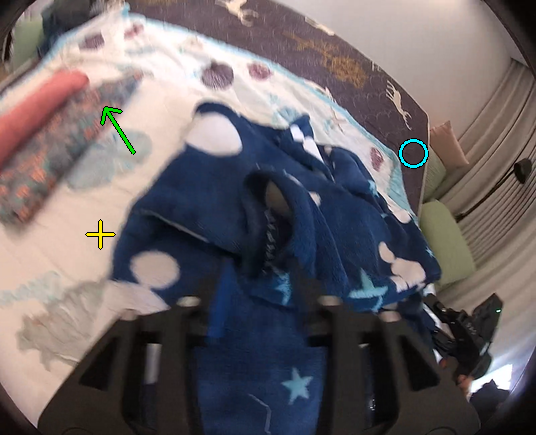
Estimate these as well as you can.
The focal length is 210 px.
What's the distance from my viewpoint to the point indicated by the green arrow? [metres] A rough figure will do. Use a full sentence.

By my estimate, the point indicated by the green arrow is 0.20 m from the camera.

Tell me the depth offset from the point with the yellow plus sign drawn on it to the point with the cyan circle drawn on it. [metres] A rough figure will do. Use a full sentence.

From the viewpoint, the point with the cyan circle drawn on it is farther than the point with the yellow plus sign drawn on it by approximately 0.73 m.

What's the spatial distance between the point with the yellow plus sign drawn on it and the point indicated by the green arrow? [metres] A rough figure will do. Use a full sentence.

distance from the point with the yellow plus sign drawn on it to the point indicated by the green arrow is roughly 0.20 m

